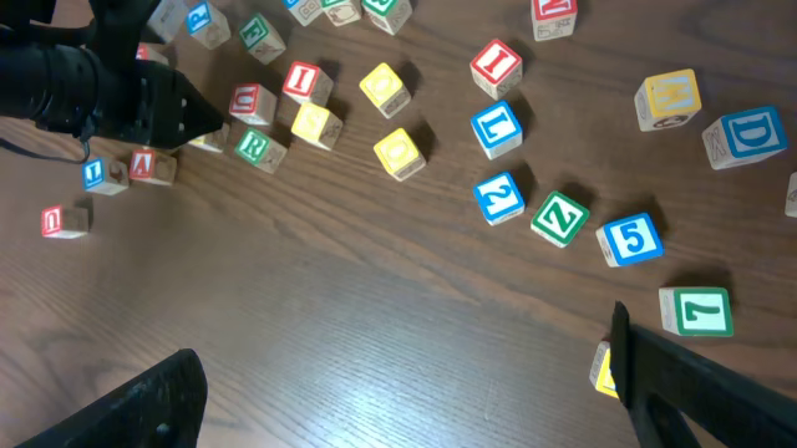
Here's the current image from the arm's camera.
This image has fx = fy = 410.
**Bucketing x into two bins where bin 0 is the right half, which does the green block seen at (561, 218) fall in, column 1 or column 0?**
Column 0.

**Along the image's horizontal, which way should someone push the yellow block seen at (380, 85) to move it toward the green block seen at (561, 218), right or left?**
Right.

